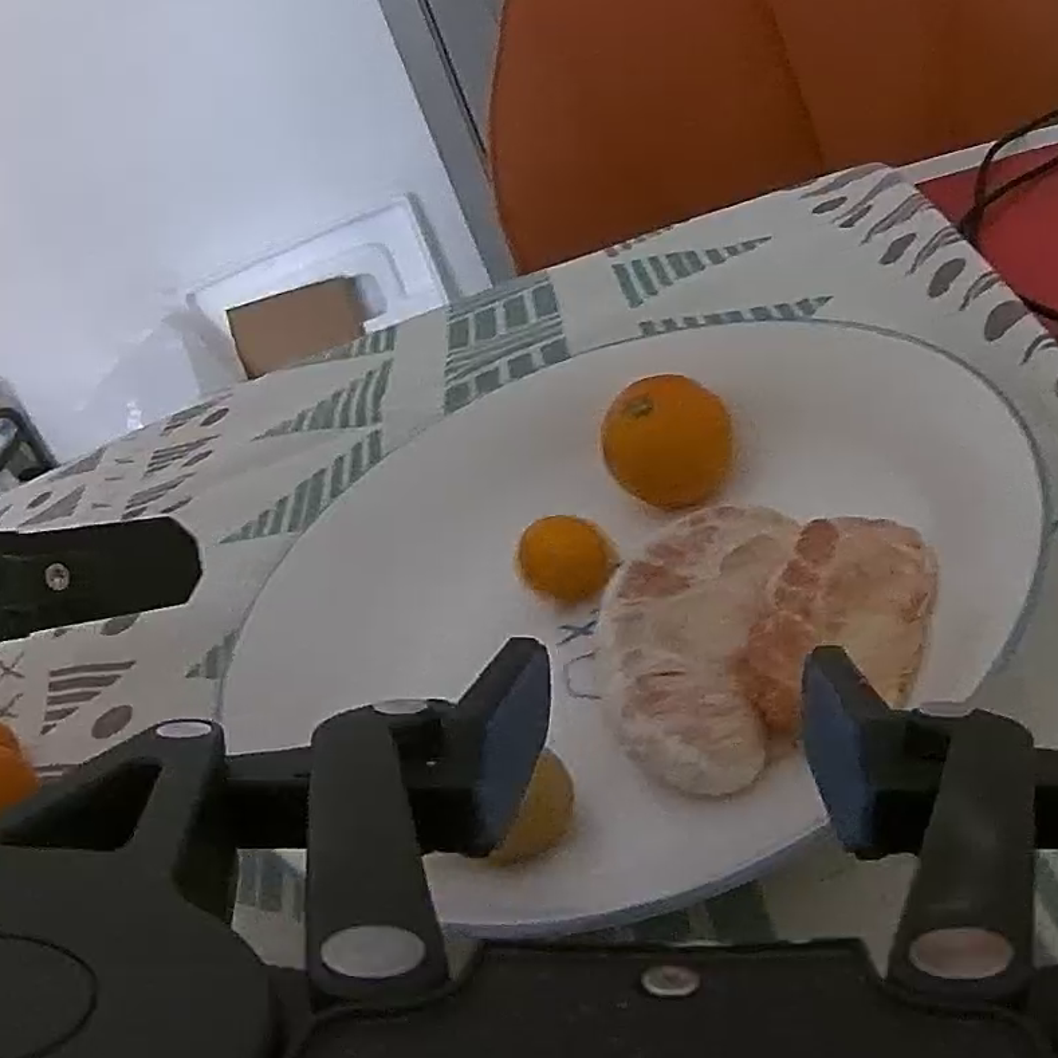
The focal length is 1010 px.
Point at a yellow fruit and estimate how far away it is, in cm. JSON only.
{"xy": [667, 431], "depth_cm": 27.6}
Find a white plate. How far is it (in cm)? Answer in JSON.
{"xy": [398, 594], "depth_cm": 27.4}
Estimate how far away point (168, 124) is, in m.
1.516
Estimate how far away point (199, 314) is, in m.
1.636
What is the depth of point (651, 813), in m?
0.199
